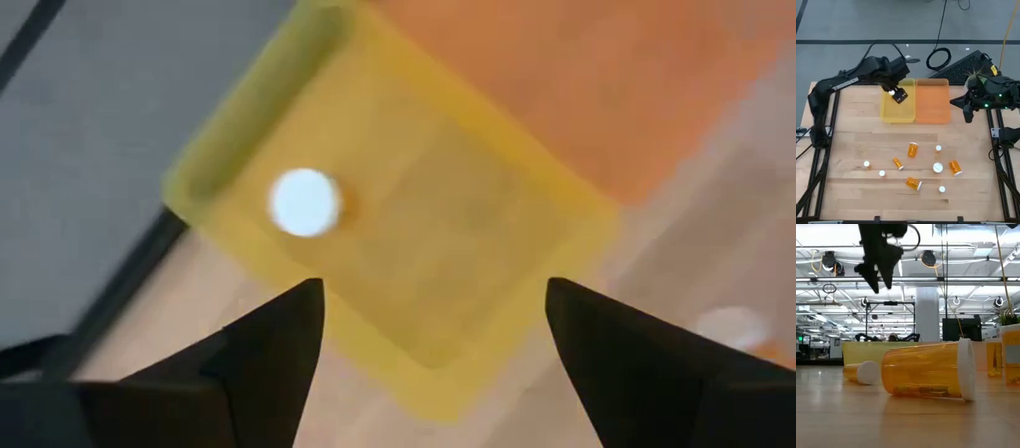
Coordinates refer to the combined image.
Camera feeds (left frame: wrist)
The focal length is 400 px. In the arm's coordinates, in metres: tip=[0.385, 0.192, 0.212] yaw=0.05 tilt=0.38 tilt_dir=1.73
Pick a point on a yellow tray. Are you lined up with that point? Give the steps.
Yellow tray: pixel (410, 237)
Going straight down, the gripper lands at: (426, 259)
Error right in the picture ≈ -0.013 m
Error up in the picture ≈ 0.018 m
Picture right, in the arm's axes = (cos(yaw), sin(yaw)) = (cos(0.05), sin(0.05)) = (0.999, 0.050)
Picture up, in the arm's axes = (-sin(yaw), cos(yaw)) = (-0.050, 0.999)
Move = error right × picture right + error up × picture up = -0.013 × (0.999, 0.050) + 0.018 × (-0.050, 0.999) = (-0.014, 0.017) m
Goal = tip + move = (0.385, 0.192) + (-0.014, 0.017) = (0.371, 0.209) m
Distance to move = √((-0.014)² + 0.017²) = 0.022 m
Lined up (within 0.02 m)? 0.022 ≥ 0.02, so no
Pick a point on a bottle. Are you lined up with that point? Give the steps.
Bottle: pixel (306, 203)
Going straight down, the gripper lands at: (426, 259)
Error right in the picture ≈ -0.079 m
Error up in the picture ≈ 0.039 m
Picture right, in the arm's axes = (cos(yaw), sin(yaw)) = (cos(0.05), sin(0.05)) = (0.999, 0.050)
Picture up, in the arm's axes = (-sin(yaw), cos(yaw)) = (-0.050, 0.999)
Move = error right × picture right + error up × picture up = -0.079 × (0.999, 0.050) + 0.039 × (-0.050, 0.999) = (-0.081, 0.035) m
Goal = tip + move = (0.385, 0.192) + (-0.081, 0.035) = (0.304, 0.227) m
Distance to move = √((-0.081)² + 0.035²) = 0.088 m
Lined up (within 0.02 m)? 0.088 ≥ 0.02, so no
